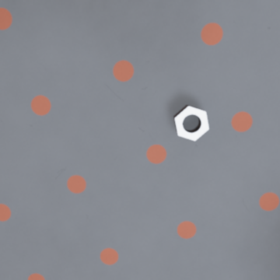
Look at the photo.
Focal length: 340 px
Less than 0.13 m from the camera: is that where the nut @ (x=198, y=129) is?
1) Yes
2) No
2)
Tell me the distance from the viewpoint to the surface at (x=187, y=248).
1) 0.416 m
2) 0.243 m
2)
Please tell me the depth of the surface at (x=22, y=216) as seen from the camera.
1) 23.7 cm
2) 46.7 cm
1)
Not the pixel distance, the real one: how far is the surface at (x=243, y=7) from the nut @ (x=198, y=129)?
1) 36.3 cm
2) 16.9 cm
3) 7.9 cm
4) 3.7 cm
3)
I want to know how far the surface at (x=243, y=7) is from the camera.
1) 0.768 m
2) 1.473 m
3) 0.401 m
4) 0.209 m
4)
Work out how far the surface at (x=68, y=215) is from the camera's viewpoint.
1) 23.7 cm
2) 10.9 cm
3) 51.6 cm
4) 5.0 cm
1)
